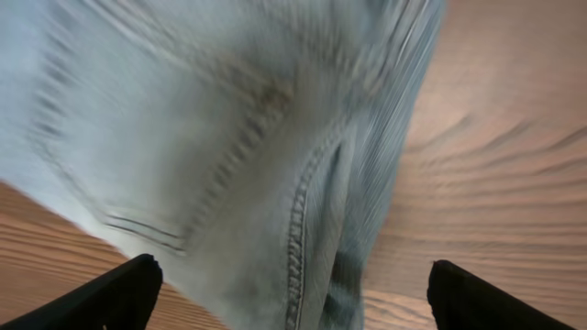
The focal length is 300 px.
side-to-side offset of the denim at (230, 137) from fingertips
Answer in centimetres.
=> left 4.2 cm
Give the along-axis distance from the fingertip plane to the denim at (230, 137). Answer in centimetres.
=> roughly 11.7 cm
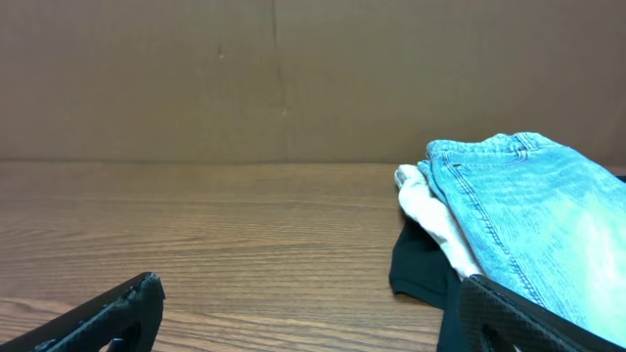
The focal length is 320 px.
side-to-side offset of the beige garment at (430, 209) from fingertips
Answer in centimetres.
=> right 14.6 cm
Give the along-axis distance from the fingertip plane to the beige garment at (430, 209). Answer in centimetres.
=> roughly 26.6 cm
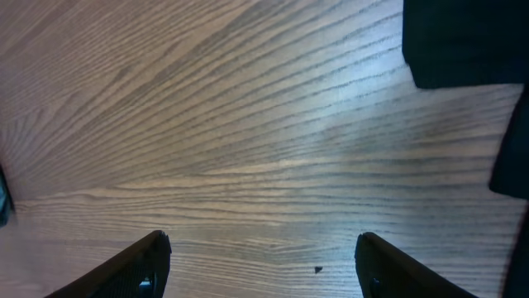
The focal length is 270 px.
side-to-side offset of the black cloth at (463, 41) from fingertips
Answer in centimetres.
=> right 11.0 cm
Give the along-axis distance from the fingertip plane to the black cloth at (463, 41). Answer in centimetres.
=> roughly 8.6 cm
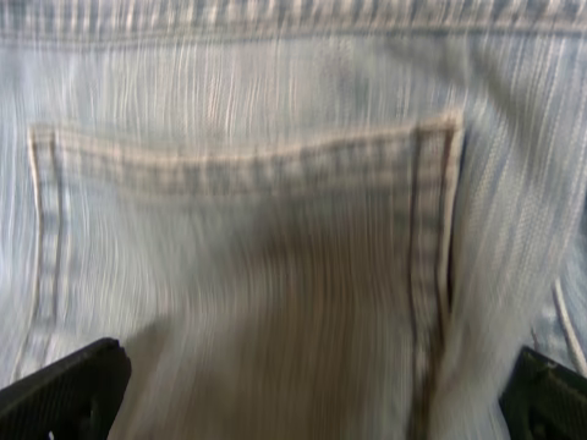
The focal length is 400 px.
side-to-side offset of the shorts at (252, 245) from fingertips
Answer in centimetres.
=> left 1.5 cm
Give the along-axis distance from the fingertip plane to the shorts at (252, 245). Answer in centimetres.
=> roughly 1.8 cm
